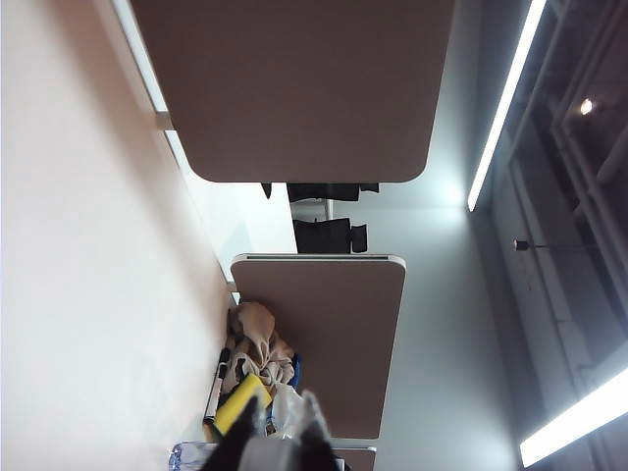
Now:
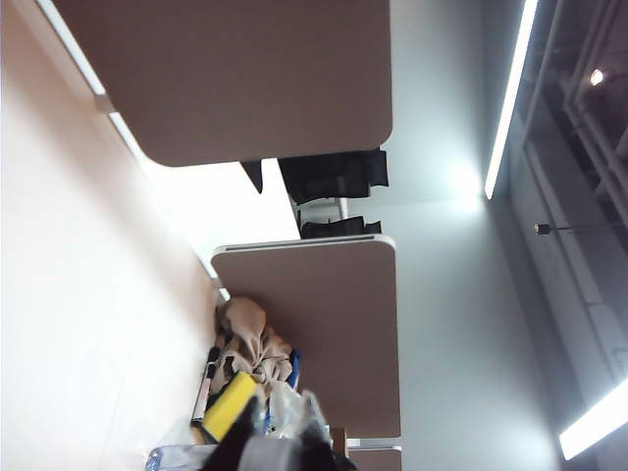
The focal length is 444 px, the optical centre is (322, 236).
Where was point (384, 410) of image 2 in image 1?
[367, 414]
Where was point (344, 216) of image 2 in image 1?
[330, 216]
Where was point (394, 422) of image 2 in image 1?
[376, 424]
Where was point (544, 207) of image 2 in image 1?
[523, 224]
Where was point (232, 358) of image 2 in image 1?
[243, 360]
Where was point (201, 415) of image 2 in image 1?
[213, 413]
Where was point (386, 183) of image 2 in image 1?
[376, 190]
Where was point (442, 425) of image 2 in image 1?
[408, 427]
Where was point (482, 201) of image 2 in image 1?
[464, 212]
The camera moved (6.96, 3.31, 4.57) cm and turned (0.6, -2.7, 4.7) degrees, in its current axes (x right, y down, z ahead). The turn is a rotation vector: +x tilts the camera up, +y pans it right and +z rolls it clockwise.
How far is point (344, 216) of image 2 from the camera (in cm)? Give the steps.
Same point in image 1: (330, 216)
Lens distortion: small
With the camera's turn undone = (330, 216) rotated by (-0.6, 2.7, -4.7) degrees = (349, 219)
Shift in x = 349 − 344 = 5 px, too small to triangulate
Estimated depth ≈ 578.8 cm
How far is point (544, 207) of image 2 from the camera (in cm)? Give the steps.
Same point in image 1: (523, 224)
Lens distortion: small
With the camera's turn undone = (523, 224) rotated by (-0.6, 2.7, -4.7) degrees = (547, 211)
Shift in y = 211 − 207 = 4 px, too small to triangulate
Estimated depth ≈ 504.3 cm
